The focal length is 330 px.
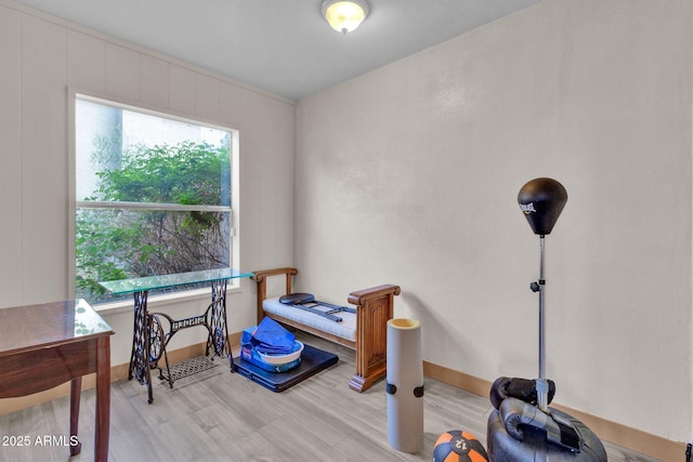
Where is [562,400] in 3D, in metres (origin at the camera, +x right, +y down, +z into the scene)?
(1.32, 1.04, 2.03)

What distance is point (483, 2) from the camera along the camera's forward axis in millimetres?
2082

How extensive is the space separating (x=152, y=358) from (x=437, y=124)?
2.83m

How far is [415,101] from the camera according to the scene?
107 inches

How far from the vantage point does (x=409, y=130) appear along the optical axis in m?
2.75

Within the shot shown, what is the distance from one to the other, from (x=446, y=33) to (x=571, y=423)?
2.48 m

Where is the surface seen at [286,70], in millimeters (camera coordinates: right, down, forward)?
(-547, -1458, 3020)

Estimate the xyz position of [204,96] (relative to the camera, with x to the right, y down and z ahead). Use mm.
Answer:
(-1295, -1221, 3020)

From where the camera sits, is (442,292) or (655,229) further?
(442,292)

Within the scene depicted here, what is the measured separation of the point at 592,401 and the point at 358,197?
2.22 metres

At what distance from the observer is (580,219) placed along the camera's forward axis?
197 cm

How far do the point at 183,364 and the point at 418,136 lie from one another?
2748 mm

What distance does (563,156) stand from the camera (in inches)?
79.6

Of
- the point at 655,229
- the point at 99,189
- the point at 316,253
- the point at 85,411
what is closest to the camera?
the point at 655,229

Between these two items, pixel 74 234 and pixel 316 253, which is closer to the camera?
pixel 74 234

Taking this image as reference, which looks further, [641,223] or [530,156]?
[530,156]

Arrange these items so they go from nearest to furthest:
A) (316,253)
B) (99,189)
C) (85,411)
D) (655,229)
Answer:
(655,229) → (85,411) → (99,189) → (316,253)

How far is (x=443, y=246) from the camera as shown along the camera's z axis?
8.39ft

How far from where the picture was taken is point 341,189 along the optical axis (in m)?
3.29

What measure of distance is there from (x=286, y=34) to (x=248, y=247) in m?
1.95

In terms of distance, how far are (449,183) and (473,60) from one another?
89cm

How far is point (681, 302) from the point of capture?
1684mm

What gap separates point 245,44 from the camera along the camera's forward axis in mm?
2576
